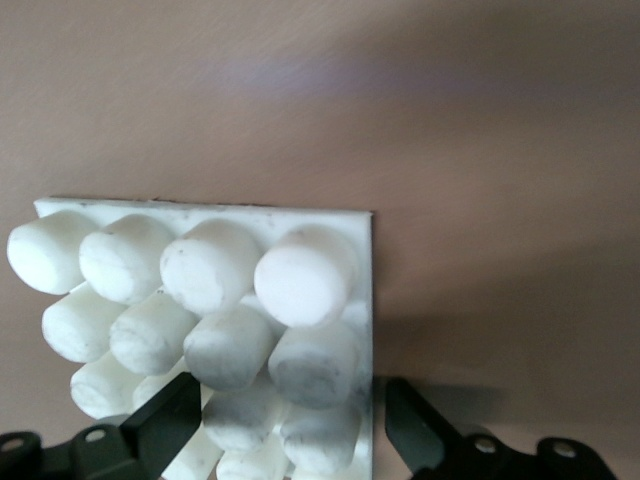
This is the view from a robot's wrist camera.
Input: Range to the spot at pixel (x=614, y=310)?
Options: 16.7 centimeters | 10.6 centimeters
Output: 10.6 centimeters
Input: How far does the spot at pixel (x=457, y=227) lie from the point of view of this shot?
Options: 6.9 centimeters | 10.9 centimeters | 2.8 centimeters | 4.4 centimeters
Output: 10.9 centimeters
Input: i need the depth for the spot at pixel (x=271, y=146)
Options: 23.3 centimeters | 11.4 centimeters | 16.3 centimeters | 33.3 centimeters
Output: 11.4 centimeters
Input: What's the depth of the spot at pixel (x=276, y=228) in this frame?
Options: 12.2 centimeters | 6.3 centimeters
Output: 12.2 centimeters
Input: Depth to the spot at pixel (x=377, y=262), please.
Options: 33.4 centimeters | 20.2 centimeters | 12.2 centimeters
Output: 12.2 centimeters
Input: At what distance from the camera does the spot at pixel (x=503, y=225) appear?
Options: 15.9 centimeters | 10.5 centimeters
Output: 10.5 centimeters
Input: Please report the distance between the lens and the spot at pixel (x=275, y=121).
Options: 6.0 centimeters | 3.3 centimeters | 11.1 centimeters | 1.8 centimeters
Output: 11.1 centimeters
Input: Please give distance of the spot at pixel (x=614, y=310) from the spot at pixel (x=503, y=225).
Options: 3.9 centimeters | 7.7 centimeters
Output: 3.9 centimeters
